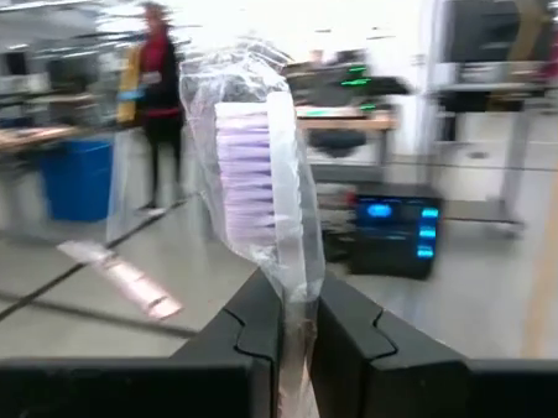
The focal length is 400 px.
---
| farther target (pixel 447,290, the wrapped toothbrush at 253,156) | Pixel 447,290. |
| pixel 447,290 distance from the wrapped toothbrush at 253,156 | 2.25 meters. |
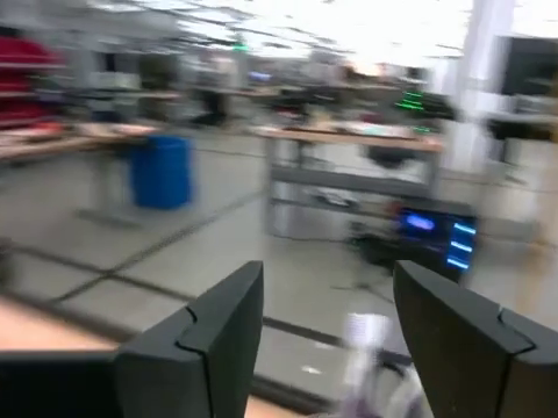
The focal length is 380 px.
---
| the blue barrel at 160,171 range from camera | 3.27 meters. |
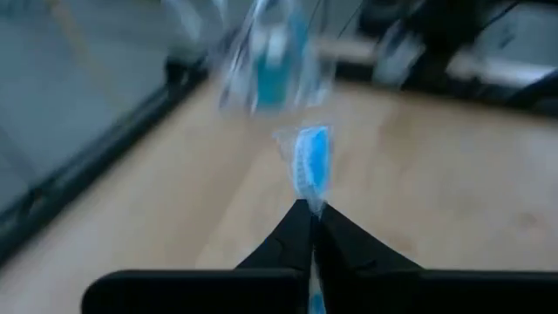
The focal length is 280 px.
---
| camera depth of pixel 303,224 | 0.08 meters. |
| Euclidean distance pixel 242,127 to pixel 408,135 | 0.23 meters. |
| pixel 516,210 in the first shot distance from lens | 3.15 meters. |
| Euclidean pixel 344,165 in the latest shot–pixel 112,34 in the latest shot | 3.28 meters. |
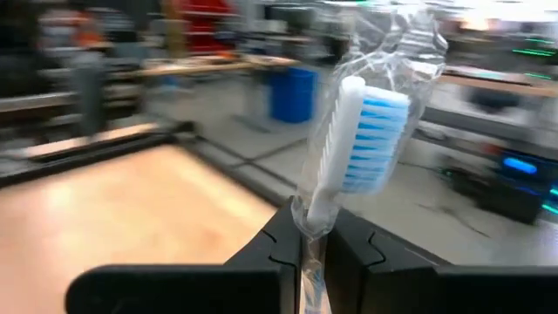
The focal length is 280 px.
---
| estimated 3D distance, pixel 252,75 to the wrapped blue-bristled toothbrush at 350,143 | 3.17 meters. |
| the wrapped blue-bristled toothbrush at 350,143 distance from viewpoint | 0.07 meters. |
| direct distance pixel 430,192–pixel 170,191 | 2.11 meters. |
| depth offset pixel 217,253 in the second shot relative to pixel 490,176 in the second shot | -0.70 meters. |
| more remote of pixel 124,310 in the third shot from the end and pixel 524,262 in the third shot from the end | Pixel 524,262 in the third shot from the end. |
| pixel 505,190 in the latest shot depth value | 1.88 meters. |
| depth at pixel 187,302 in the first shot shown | 2.04 meters. |
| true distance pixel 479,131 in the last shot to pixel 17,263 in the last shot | 2.50 meters. |
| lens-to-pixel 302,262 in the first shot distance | 0.08 meters. |
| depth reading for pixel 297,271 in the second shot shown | 2.42 meters. |
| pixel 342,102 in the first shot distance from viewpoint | 2.61 meters. |
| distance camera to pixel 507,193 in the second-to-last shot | 0.32 meters. |
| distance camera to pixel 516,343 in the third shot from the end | 0.06 meters. |
